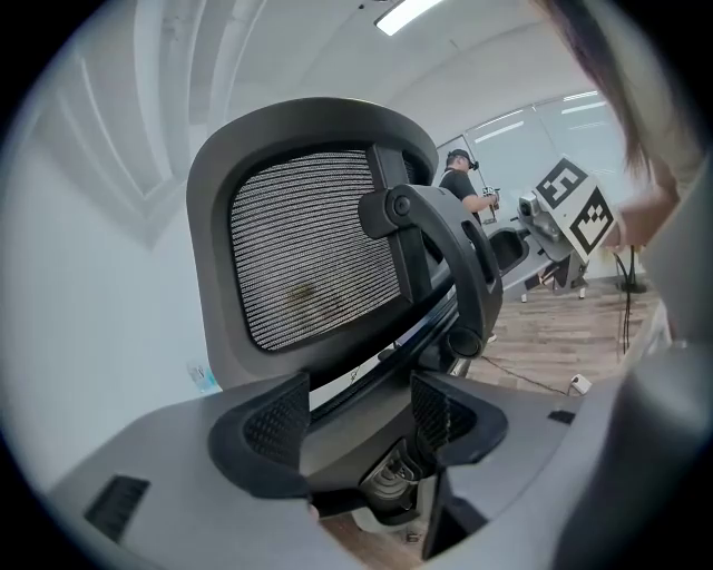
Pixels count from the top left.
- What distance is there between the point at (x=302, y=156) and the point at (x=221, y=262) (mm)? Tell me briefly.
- I get 80 millimeters.
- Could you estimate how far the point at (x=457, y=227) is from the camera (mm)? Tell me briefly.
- Maybe 85 millimeters.
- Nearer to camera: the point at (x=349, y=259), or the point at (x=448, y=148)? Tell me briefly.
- Looks like the point at (x=349, y=259).
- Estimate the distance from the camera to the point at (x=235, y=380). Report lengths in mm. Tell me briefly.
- Maybe 77 millimeters.
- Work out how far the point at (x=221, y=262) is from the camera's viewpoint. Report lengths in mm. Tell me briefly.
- Approximately 76 millimeters.
